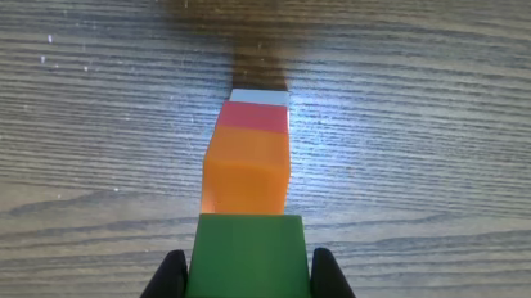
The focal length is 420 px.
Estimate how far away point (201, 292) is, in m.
0.082
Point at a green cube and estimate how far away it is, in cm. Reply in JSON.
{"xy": [246, 285], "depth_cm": 8.5}
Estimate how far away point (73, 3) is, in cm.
18.3
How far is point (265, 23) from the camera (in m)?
0.181
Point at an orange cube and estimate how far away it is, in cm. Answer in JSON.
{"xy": [246, 172], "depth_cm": 12.6}
